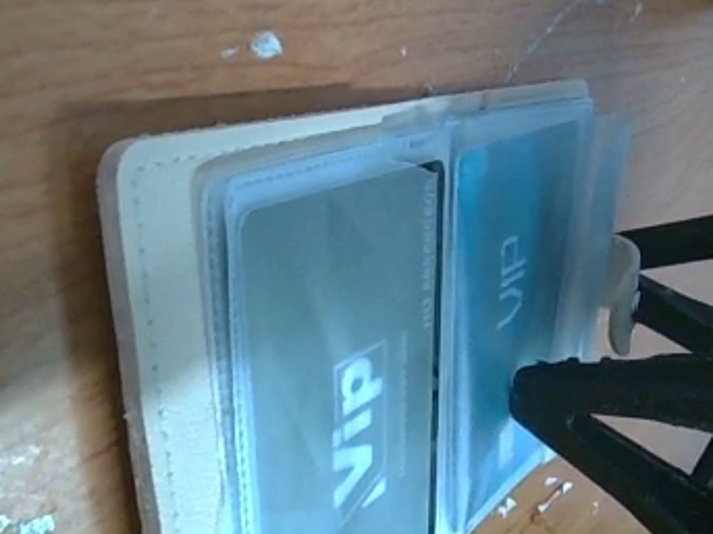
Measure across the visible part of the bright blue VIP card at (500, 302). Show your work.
Real size: about 8.9 cm
Opposite edges: (475, 525), (520, 135)
Apparent size = sqrt((520 - 475)^2 + (525 - 135)^2) = 393 px
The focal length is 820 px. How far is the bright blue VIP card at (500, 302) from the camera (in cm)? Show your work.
Depth = focal length * real size / apparent size = 820 * 8.9 / 393 = 18.6 cm
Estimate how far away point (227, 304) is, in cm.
10.7
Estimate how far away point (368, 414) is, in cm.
14.0
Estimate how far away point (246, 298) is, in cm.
11.0
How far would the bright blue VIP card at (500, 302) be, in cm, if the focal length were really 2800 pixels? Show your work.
Depth = focal length * real size / apparent size = 2800 * 8.9 / 393 = 63.4 cm
